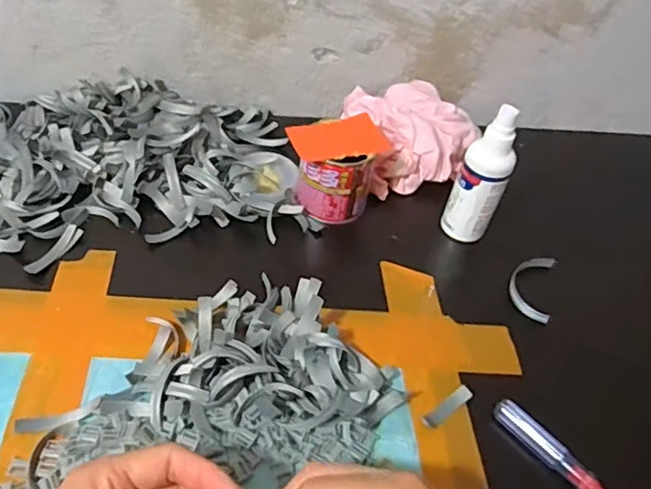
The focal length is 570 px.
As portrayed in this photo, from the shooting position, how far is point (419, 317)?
461 millimetres

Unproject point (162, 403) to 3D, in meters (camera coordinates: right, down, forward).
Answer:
(-0.107, 0.103, 0.367)

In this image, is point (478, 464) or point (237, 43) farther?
point (237, 43)

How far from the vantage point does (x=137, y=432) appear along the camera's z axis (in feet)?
1.166

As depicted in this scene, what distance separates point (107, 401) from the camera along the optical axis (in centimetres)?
36.6

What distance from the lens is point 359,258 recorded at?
0.591m

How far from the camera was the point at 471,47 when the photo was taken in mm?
592

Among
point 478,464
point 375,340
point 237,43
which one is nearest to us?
point 478,464

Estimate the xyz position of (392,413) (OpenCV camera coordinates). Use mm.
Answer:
(43, 114, 395)

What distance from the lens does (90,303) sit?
42.6cm

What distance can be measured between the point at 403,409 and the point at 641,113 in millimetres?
475

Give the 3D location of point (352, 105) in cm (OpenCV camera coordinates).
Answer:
(2.4, -13.8, 56.3)

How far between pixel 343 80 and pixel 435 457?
1.265 ft

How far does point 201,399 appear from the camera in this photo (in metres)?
0.375

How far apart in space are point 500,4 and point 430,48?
76mm

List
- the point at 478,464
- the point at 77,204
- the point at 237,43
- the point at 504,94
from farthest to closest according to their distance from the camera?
the point at 504,94 > the point at 237,43 > the point at 77,204 > the point at 478,464

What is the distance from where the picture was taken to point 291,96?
613 mm

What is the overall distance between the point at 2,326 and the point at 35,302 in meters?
0.028

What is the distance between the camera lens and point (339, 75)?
598 mm

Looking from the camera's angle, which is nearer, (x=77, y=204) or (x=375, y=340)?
(x=375, y=340)

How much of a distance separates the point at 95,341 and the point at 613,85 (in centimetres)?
58.3

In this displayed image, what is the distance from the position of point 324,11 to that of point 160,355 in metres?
0.358
